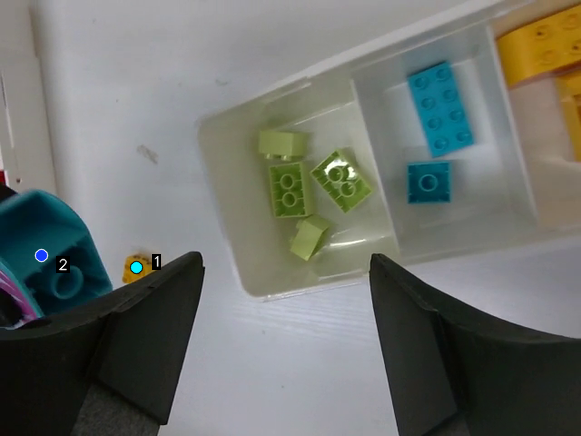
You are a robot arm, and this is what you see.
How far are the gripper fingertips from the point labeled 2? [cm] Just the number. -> 9.0
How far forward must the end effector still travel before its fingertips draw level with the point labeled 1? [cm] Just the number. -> 12.7
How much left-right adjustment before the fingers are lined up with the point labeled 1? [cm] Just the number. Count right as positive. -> -17.5
